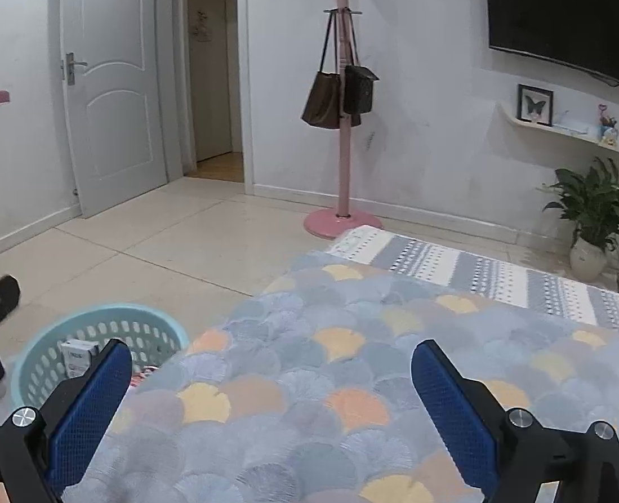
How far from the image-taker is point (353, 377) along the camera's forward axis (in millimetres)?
302

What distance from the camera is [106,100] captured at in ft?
5.552

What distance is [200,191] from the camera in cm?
215.9

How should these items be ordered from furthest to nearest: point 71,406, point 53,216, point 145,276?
point 53,216
point 145,276
point 71,406

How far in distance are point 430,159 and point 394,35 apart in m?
0.618

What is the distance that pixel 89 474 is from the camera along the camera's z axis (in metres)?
0.180

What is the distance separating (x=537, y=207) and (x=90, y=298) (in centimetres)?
194.2

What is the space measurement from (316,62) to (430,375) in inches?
70.06

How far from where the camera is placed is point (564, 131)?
1.127 m

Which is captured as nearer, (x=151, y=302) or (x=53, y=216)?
(x=151, y=302)

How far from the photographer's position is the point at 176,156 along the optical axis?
7.918 ft

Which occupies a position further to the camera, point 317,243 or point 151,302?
point 317,243

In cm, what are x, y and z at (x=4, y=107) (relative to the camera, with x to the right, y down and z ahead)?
(-156.0, -76.0, 116.0)

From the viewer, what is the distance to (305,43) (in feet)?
5.092

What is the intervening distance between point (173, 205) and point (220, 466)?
191.1 cm

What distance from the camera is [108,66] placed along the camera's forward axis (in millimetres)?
1629

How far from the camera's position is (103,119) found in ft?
5.629

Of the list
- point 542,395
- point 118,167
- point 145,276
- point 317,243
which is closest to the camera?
point 542,395

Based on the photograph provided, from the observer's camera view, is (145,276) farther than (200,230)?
No

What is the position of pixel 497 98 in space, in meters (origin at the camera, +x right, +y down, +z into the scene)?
(0.866, -0.683, 1.301)

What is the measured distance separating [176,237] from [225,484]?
143.8cm

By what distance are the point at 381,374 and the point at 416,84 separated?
150.7cm

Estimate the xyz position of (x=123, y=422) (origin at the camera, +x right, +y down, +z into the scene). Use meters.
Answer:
(-0.151, 0.143, 0.234)
